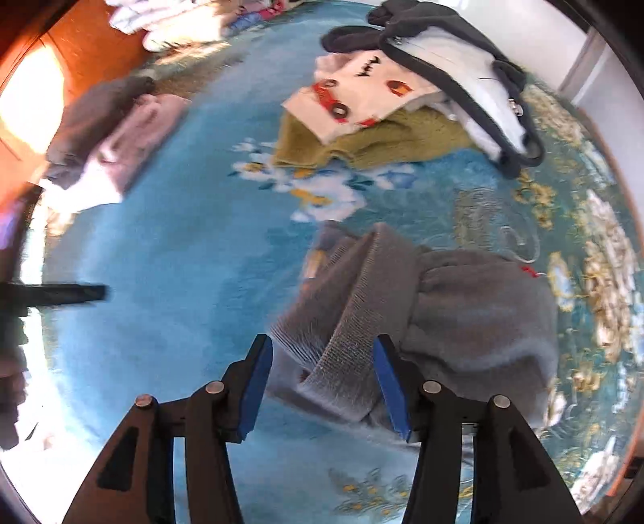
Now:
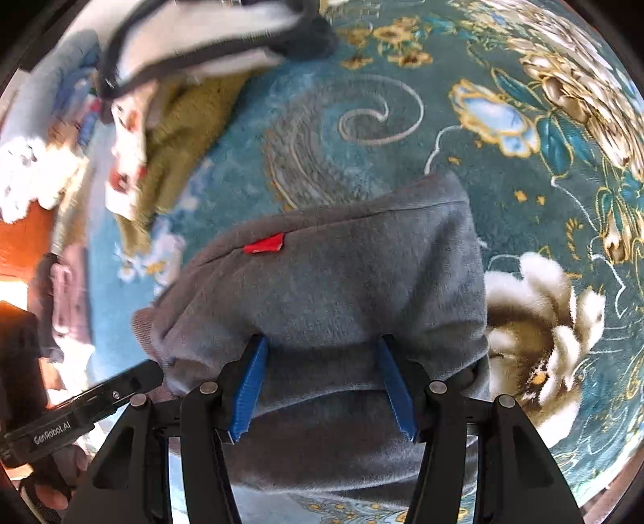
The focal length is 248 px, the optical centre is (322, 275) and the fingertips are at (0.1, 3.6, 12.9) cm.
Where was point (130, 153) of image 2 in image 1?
[373, 103]
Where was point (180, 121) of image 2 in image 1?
[417, 125]
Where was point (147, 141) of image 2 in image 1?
[394, 112]
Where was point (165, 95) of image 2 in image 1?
[428, 100]
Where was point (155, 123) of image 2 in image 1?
[409, 109]
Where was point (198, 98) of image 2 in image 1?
[438, 126]
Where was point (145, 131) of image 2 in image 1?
[403, 105]
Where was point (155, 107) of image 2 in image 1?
[420, 100]
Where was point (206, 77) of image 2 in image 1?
[459, 123]
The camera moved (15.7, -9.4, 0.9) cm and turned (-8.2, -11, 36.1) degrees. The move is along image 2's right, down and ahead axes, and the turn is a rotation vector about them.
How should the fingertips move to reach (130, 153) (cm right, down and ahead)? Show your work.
Same point in image 1: (373, 103)
Lens distortion: too large to triangulate
Depth ≈ 17.0 cm
Right of the camera ≈ -19.3 cm
Down from the camera ≈ -12.3 cm
Offset = (right, down, depth) - fingertips = (-19.3, -12.3, 17.0) - (0.1, 3.6, 12.9) = (-19.4, -15.9, 4.1) cm
Between the fingers? no
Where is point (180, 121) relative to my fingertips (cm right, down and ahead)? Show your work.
Same point in image 1: (417, 125)
Lens distortion: too large to triangulate
Depth ≈ 17.7 cm
Right of the camera ≈ -13.8 cm
Down from the camera ≈ -15.0 cm
Offset = (right, down, depth) - fingertips = (-13.8, -15.0, 17.7) - (0.1, 3.6, 12.9) = (-13.9, -18.6, 4.8) cm
Between the fingers? no
